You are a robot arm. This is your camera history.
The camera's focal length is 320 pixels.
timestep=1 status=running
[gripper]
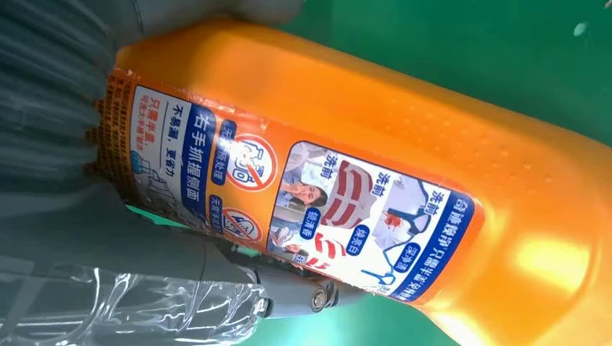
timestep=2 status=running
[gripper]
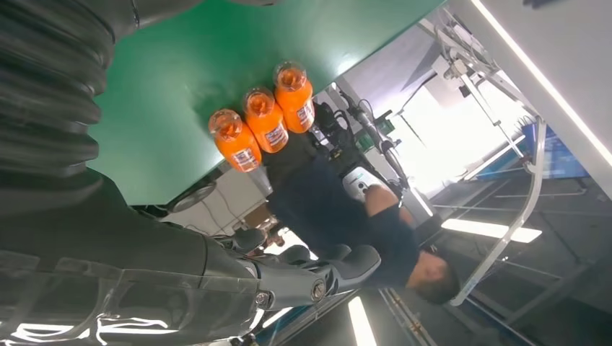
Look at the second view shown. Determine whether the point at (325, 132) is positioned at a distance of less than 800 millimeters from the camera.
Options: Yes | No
No
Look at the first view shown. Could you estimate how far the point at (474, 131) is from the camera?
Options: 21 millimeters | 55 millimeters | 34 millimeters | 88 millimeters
88 millimeters
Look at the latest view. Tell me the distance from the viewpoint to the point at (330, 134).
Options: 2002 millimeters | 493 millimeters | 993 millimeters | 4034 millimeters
2002 millimeters
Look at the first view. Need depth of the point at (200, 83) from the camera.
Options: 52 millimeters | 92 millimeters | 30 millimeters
92 millimeters
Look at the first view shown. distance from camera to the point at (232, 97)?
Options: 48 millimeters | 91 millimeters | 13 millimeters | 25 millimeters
91 millimeters
